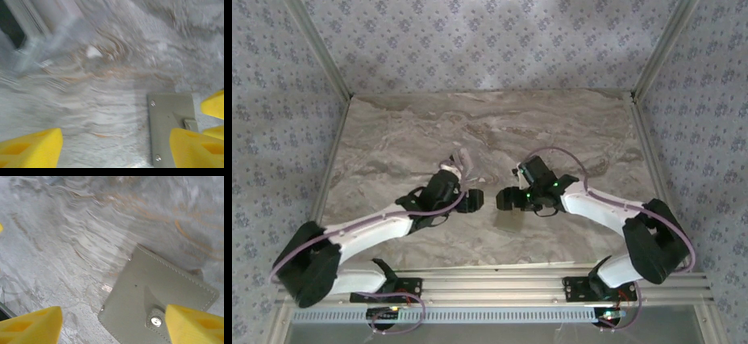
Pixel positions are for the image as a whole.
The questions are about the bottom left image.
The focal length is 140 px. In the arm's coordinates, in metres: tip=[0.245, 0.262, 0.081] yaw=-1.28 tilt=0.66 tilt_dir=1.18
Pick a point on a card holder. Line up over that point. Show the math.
Card holder: at (157, 295)
Where the gripper would land: (139, 293)
Error right in the image ≈ 0.017 m
Error up in the image ≈ 0.000 m
Image right, in the arm's axes = (cos(yaw), sin(yaw)) = (cos(-1.28), sin(-1.28)) = (0.287, -0.958)
Image up, in the arm's axes = (-sin(yaw), cos(yaw)) = (0.958, 0.287)
Move = error right × image right + error up × image up = 0.017 × (0.287, -0.958) + 0.000 × (0.958, 0.287) = (0.005, -0.016) m
Target = tip + move = (0.245, 0.262) + (0.005, -0.016) = (0.250, 0.246) m
Distance to move = √(0.005² + (-0.016)²) = 0.017 m
Lined up before the move (within 0.02 m)? 0.017 < 0.02, so yes
